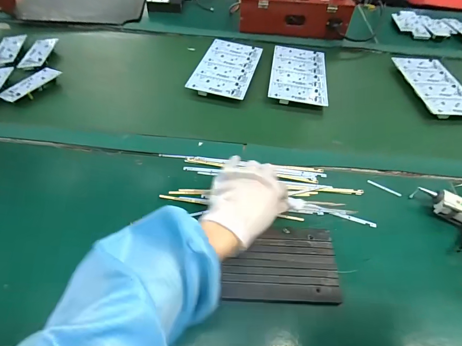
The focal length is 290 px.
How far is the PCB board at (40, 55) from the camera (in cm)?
67.4
